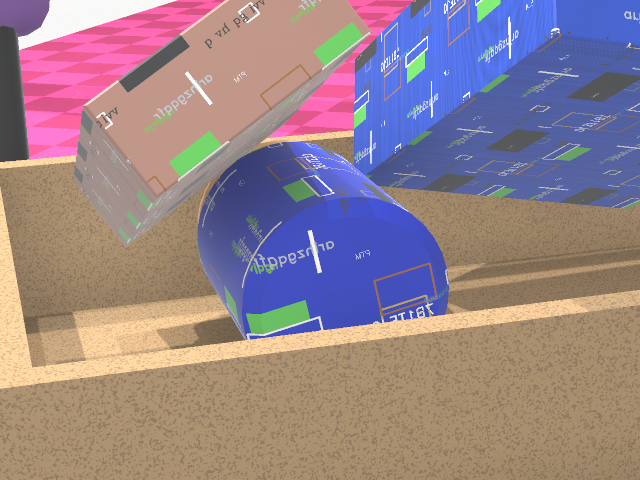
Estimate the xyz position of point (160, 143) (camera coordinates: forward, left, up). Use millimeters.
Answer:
(412, 49, 30)

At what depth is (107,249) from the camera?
2.043 ft

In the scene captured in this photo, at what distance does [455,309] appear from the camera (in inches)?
24.26

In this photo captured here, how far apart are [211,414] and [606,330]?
0.126 metres

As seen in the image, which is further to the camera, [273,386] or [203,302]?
[203,302]

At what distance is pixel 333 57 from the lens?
1.397ft

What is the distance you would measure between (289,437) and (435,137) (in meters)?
0.184

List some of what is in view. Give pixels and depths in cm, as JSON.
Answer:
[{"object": "box", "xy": [205, 104], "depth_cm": 41.6}]

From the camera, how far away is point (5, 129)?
0.727 metres

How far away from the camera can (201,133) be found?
0.415 meters

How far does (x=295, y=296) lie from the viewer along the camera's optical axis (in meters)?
0.500

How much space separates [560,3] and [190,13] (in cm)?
117.3

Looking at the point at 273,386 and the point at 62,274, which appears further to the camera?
the point at 62,274

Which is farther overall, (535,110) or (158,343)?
(158,343)

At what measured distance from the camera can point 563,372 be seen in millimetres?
415

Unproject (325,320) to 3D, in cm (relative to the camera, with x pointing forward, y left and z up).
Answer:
(50.6, -0.2, -3.1)

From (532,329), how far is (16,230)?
28.8 cm

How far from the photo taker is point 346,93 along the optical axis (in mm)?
1103
